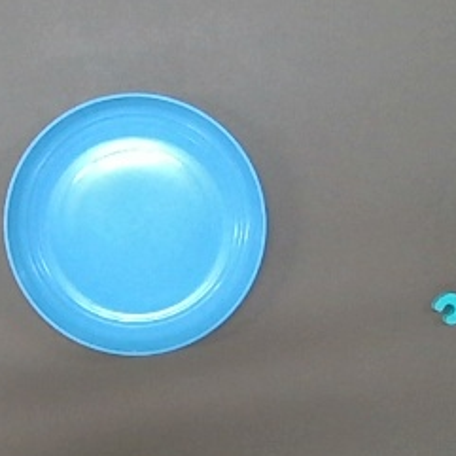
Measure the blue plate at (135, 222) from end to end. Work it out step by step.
Real size ≈ 19.6 cm
Edge pixels: (18, 282), (250, 166)
Apparent size = sqrt((250 - 18)^2 + (282 - 166)^2) = 259 px
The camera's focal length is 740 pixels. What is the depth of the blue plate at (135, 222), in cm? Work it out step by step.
Depth = focal length * real size / apparent size = 740 * 19.6 / 259 = 56.0 cm
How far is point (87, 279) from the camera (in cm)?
57.4
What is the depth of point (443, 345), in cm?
58.7
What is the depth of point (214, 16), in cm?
55.6
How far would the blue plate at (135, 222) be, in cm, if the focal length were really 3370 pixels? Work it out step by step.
Depth = focal length * real size / apparent size = 3370 * 19.6 / 259 = 255.0 cm
